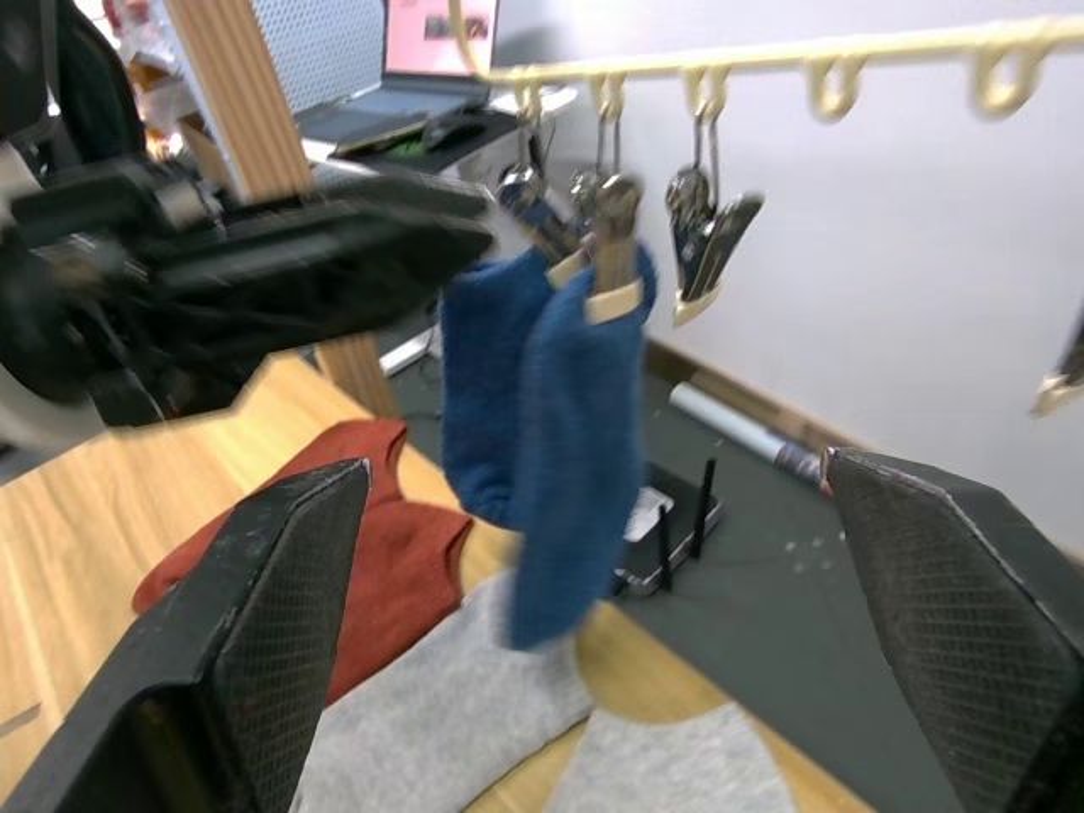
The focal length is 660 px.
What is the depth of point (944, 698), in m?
0.074
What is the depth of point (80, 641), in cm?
38.7
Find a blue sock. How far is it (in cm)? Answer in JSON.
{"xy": [471, 449], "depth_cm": 25.6}
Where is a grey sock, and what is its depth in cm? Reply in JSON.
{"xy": [705, 763], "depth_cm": 28.9}
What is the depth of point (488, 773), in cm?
29.7
